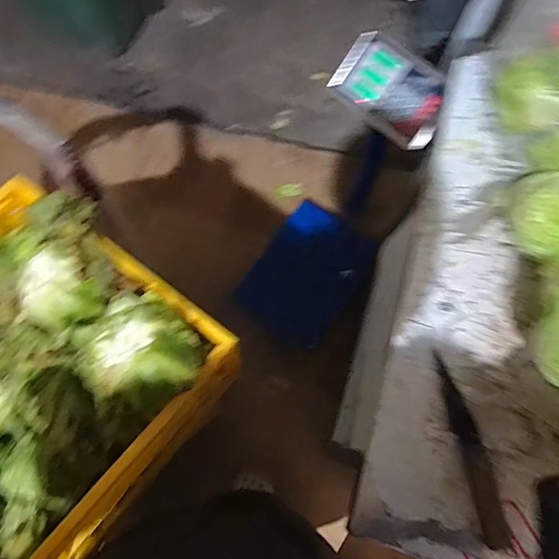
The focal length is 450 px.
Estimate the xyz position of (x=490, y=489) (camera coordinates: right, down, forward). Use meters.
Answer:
(0.247, 0.245, 0.533)

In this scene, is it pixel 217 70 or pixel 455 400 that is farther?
pixel 217 70

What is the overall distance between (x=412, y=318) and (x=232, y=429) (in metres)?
0.715

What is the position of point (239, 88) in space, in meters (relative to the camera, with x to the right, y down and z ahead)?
(-0.184, -0.870, 2.056)

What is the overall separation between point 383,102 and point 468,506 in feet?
2.394

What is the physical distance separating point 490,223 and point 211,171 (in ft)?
3.262

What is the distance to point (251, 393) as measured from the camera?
3.897 feet

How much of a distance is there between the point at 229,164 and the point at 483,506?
3.951ft

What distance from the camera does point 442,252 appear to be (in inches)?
24.78

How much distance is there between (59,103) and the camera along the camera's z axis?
1.606 metres

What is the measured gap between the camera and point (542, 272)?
1.954 ft

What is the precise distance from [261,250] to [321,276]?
0.232 meters

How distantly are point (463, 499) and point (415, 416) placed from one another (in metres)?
0.103

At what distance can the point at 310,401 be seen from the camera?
1.178 m

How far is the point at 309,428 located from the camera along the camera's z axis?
1163 mm

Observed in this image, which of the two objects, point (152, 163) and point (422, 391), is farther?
point (152, 163)

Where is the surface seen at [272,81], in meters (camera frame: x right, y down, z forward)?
(-0.031, -0.928, 2.116)

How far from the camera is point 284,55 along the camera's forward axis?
7.156ft

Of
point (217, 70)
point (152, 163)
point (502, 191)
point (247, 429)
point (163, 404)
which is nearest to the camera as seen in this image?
point (163, 404)

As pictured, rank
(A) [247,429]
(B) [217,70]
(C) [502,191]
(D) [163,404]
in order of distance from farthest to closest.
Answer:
(B) [217,70]
(A) [247,429]
(C) [502,191]
(D) [163,404]

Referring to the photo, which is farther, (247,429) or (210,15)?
(210,15)

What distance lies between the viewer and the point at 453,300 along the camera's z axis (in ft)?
2.001

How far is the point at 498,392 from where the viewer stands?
1.892 feet
